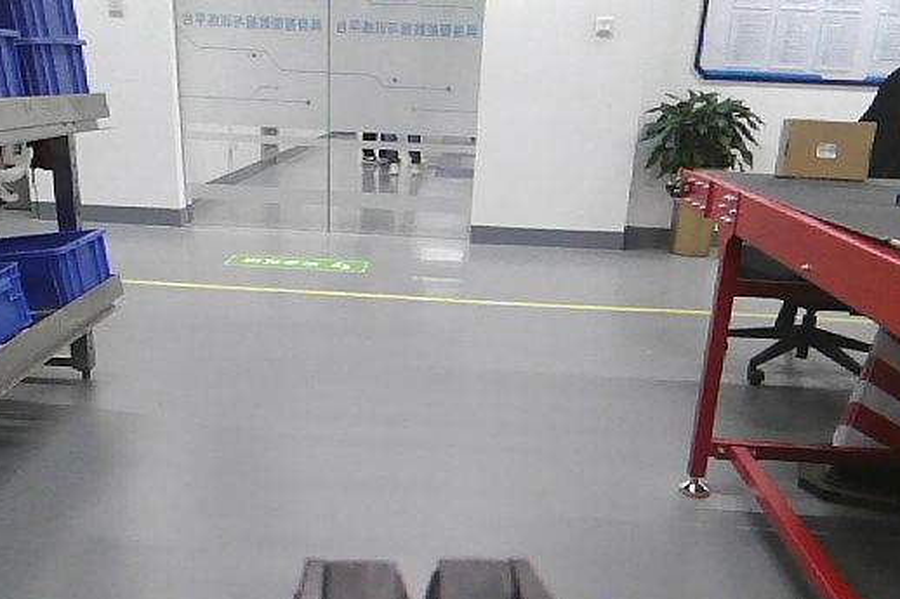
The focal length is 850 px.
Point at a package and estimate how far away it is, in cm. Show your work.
Position in the image: (817, 148)
Edges: (780, 147), (870, 151)
Size in the image = sqrt((870 - 780)**2 + (151 - 147)**2) = 90 px
Real size ~ 23.7 cm
Depth = focal length * real size / size in the image = 850 * 23.7 / 90 = 223.8 cm
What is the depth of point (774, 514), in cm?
187.0
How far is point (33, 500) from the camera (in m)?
2.089
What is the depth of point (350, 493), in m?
2.170
